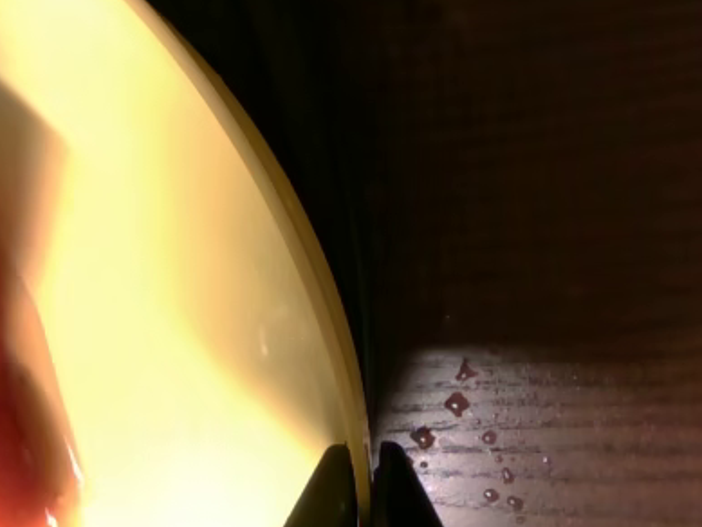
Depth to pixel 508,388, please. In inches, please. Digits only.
4.3

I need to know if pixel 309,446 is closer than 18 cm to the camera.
yes

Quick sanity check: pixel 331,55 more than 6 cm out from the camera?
yes

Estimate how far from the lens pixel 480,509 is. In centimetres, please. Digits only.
11.8

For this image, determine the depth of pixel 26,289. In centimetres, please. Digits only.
11.9

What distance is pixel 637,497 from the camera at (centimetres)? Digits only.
11.0

